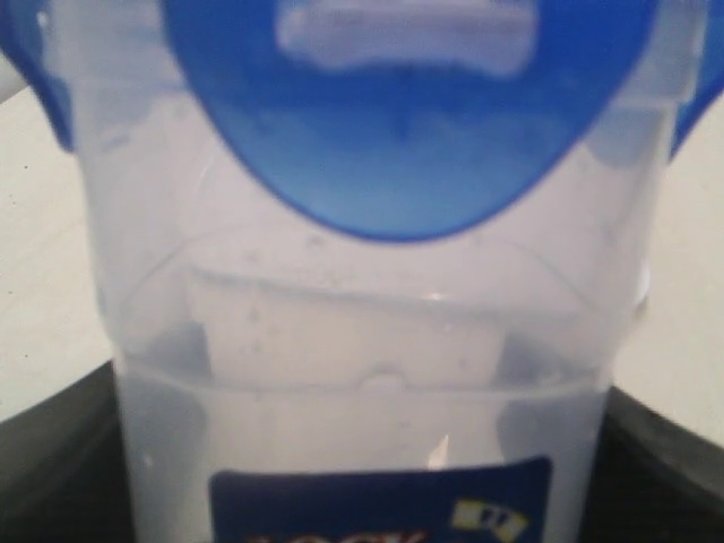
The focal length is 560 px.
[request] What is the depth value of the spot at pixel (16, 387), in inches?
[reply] Close to 9.4 in.
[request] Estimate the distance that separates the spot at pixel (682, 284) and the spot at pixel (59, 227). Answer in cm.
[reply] Straight line: 32.3 cm.
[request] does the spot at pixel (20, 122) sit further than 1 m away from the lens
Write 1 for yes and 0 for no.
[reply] 0
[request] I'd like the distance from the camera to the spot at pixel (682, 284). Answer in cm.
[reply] Its depth is about 24.3 cm.
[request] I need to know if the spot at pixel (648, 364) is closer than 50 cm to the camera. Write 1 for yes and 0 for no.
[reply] 1
